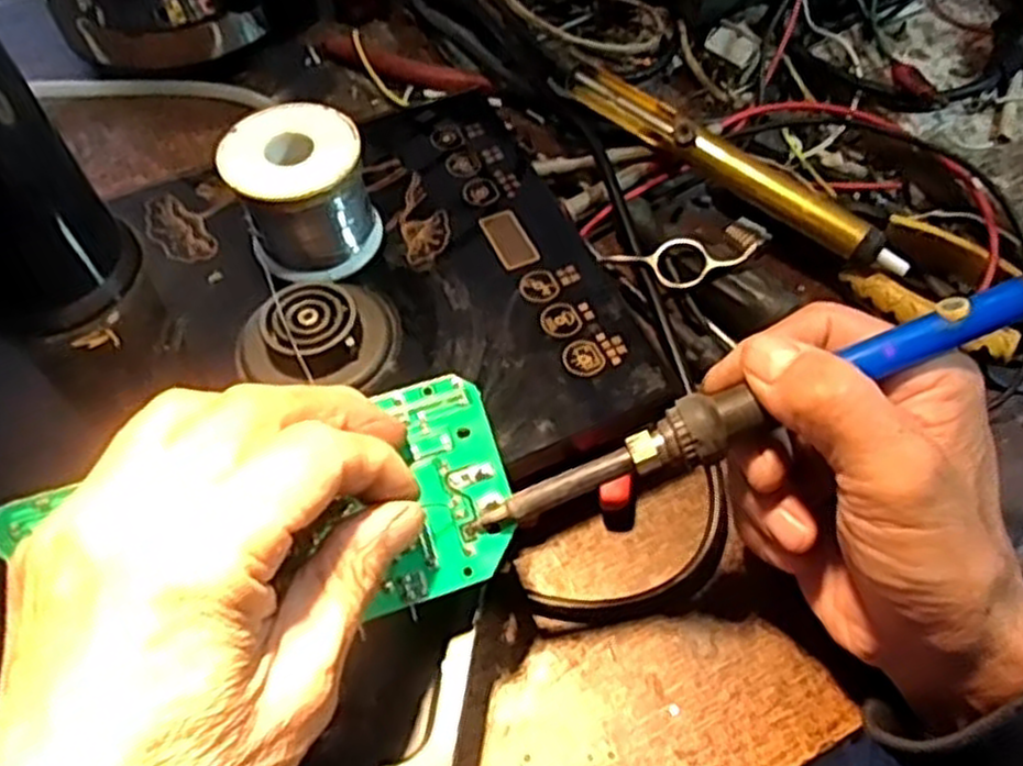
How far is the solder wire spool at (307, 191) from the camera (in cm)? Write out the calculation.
Edges: (297, 101), (297, 280)
Actual size ≈ 7.2 cm
Size in the image = 280 - 101 = 179 px
Focal length ≈ 870 px
Distance = focal length × actual size / size in the image = 870 × 7.2 / 179 = 35.0 cm
